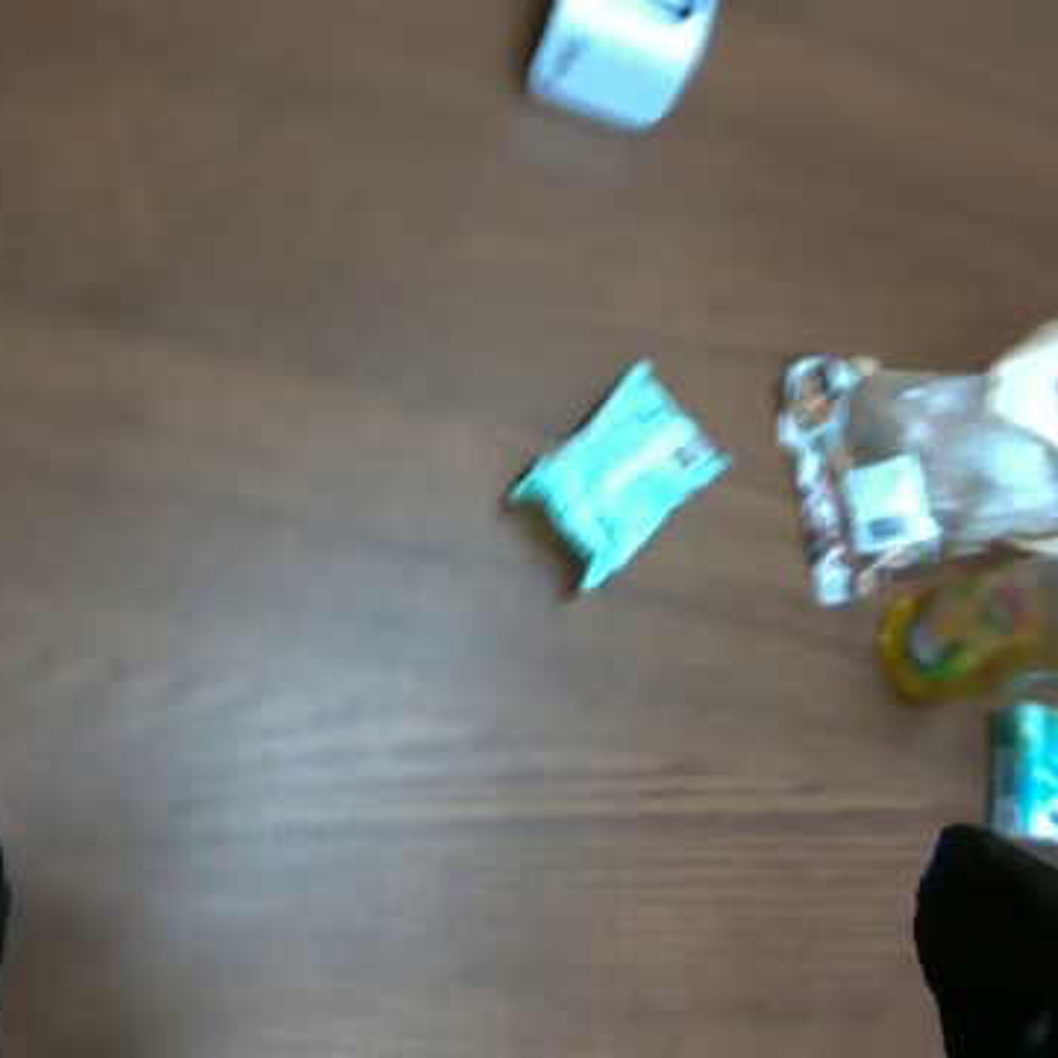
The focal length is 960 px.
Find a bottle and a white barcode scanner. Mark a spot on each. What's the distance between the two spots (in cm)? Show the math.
Bottle: pixel (1015, 621), depth ≈ 46.4 cm
White barcode scanner: pixel (621, 83), depth ≈ 57.9 cm
Gap across the image ≈ 36.1 cm
Depth gap = 57.9 - 46.4 = 11.5 cm
Distance = √(gap across the image² + depth gap²) = √(36.1² + 11.5²) = 37.9 cm
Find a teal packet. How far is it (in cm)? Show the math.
Pixel: (630, 468)
Edges: (576, 435), (660, 522)
Size in pixels = √((660 - 576)² + (522 - 435)²) = 121 px
True size ≈ 6.7 cm
Distance = focal length · true size / size in pixels = 960 · 6.7 / 121 = 53.2 cm
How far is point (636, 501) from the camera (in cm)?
50.9
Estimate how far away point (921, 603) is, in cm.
53.6
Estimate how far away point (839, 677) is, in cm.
54.0
